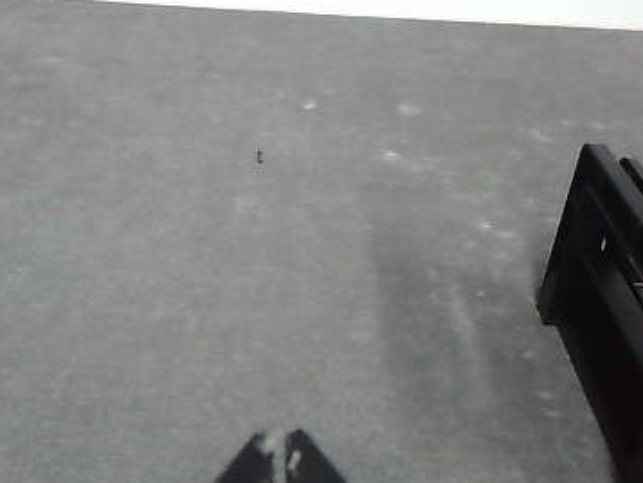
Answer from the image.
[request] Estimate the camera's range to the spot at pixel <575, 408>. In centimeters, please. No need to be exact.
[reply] approximately 31 cm
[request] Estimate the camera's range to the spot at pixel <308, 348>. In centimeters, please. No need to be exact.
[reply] approximately 33 cm
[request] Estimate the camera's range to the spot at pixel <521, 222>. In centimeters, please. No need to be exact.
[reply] approximately 43 cm
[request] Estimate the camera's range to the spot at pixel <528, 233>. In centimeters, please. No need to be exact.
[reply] approximately 42 cm
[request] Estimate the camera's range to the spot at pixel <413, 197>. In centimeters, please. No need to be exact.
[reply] approximately 44 cm
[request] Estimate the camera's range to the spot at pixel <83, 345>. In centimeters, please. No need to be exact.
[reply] approximately 32 cm
